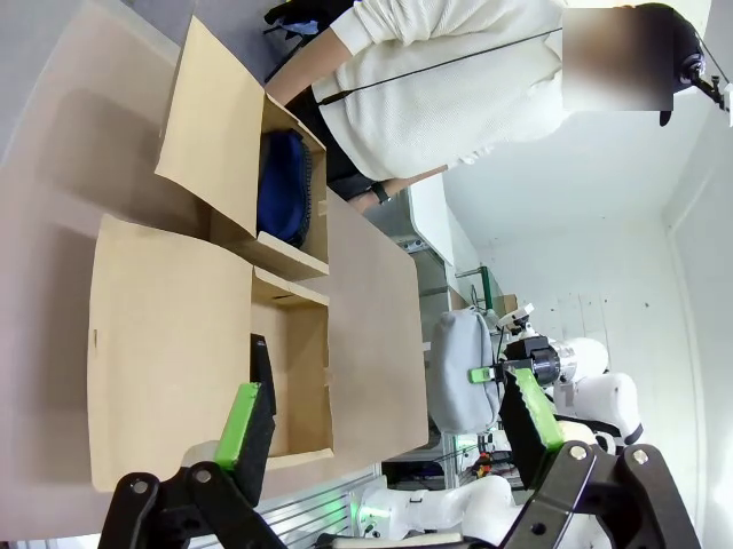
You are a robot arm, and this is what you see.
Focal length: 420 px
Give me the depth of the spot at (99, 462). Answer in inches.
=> 9.9
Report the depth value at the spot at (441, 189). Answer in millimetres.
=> 2005
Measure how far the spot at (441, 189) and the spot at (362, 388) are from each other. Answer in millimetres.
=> 1375
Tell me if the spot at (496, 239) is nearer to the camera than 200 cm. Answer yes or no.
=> No
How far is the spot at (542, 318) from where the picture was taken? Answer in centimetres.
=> 373.2
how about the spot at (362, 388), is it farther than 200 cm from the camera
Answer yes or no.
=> No
